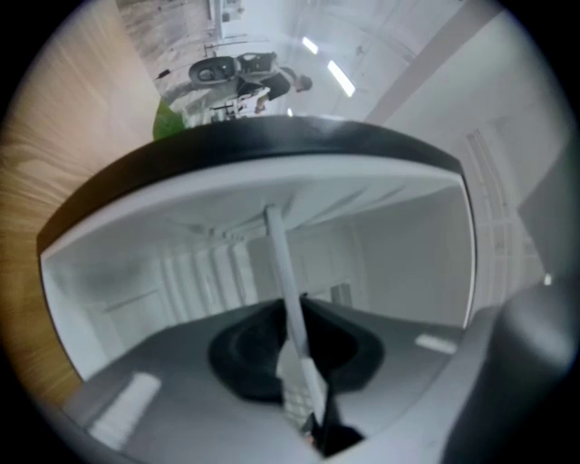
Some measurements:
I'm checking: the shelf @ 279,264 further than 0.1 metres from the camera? no
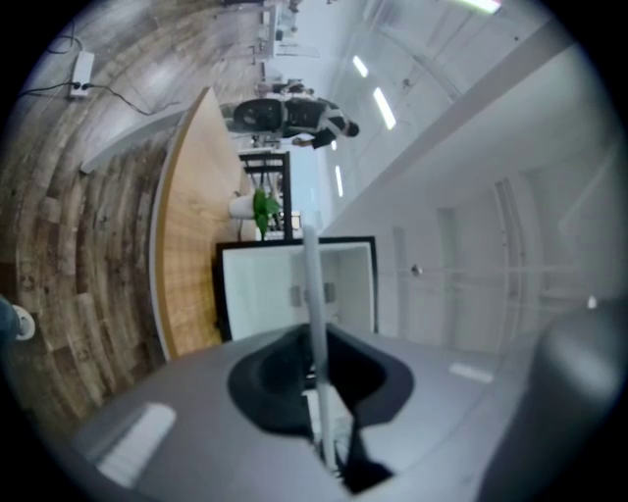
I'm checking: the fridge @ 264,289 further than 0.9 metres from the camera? no
